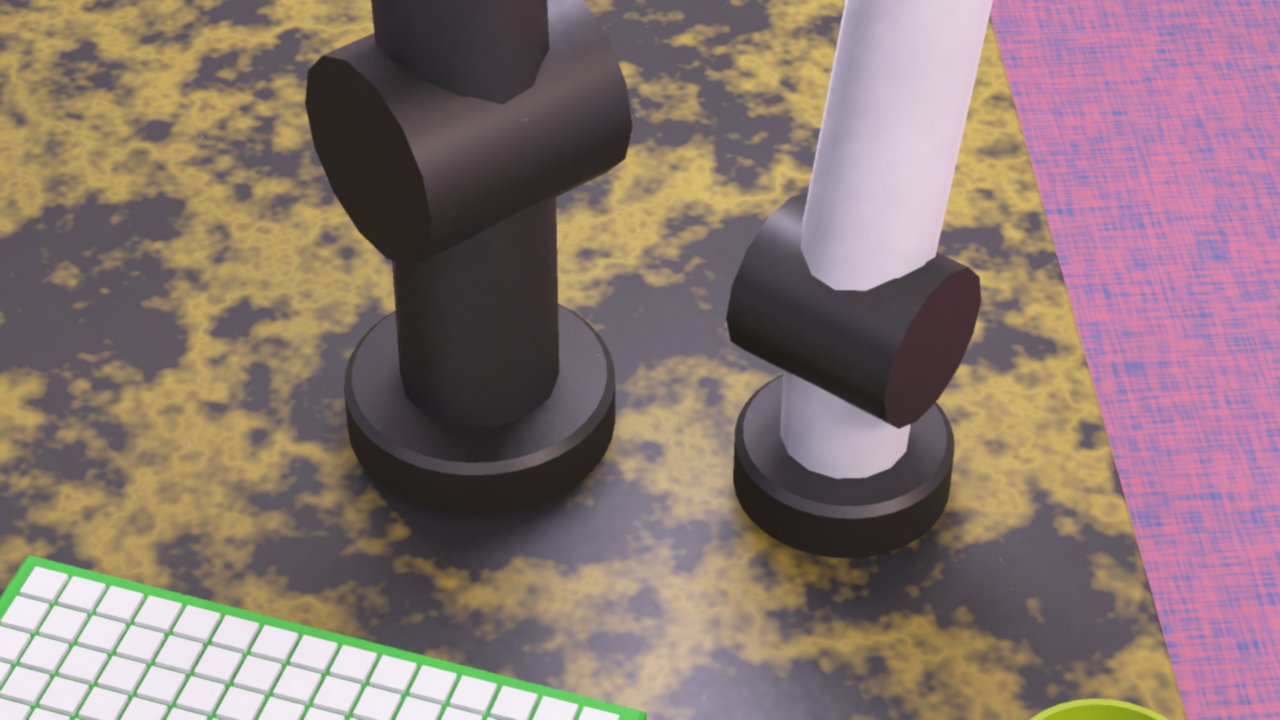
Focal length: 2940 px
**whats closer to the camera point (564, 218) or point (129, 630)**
point (129, 630)

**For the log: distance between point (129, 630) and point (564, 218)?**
1.2 feet

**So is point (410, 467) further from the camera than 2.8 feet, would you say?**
yep

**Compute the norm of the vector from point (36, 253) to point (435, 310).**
1.0 feet

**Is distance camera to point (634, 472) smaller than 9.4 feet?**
yep

